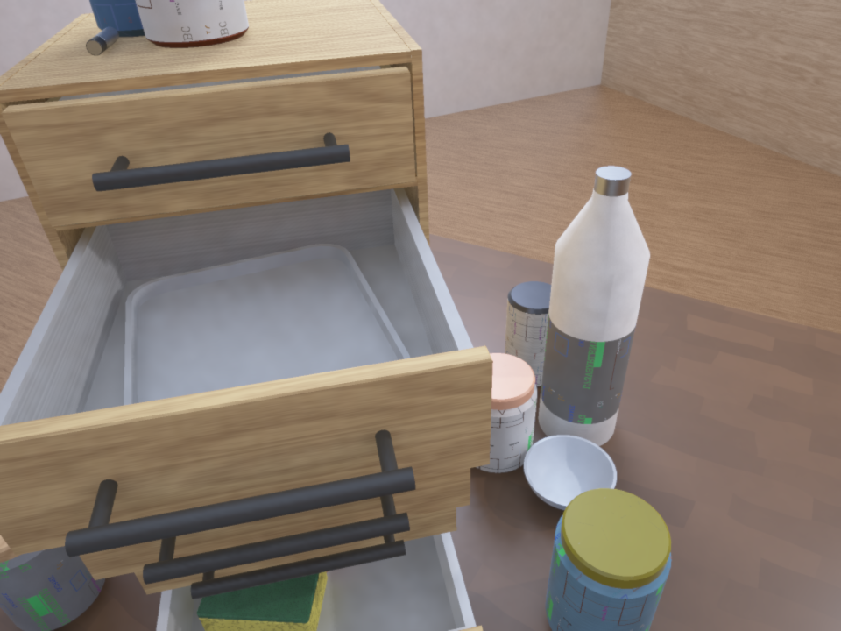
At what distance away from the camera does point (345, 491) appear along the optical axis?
278 mm

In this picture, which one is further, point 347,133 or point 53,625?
point 53,625

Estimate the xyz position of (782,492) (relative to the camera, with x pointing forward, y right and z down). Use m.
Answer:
(0.635, 0.374, 0.182)

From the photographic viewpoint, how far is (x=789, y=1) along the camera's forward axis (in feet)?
10.084

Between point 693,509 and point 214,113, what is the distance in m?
0.570

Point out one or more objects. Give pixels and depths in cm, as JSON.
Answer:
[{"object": "battery", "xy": [102, 41], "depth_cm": 42.6}, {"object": "jar", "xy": [607, 563], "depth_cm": 44.4}]

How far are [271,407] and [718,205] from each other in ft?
9.986

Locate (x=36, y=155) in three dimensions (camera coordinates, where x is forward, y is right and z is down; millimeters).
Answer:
(379, -237, -98)

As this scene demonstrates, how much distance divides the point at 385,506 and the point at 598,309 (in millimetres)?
304

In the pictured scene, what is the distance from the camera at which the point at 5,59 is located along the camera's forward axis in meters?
2.971

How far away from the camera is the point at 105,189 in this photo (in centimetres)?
36.5

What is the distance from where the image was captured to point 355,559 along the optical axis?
0.442 metres

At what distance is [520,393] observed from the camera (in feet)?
2.007

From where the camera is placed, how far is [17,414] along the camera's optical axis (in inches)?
12.16

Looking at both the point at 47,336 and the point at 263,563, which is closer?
the point at 47,336

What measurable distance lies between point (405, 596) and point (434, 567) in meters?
0.039

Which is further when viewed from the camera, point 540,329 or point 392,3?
point 392,3

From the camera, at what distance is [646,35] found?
13.061ft
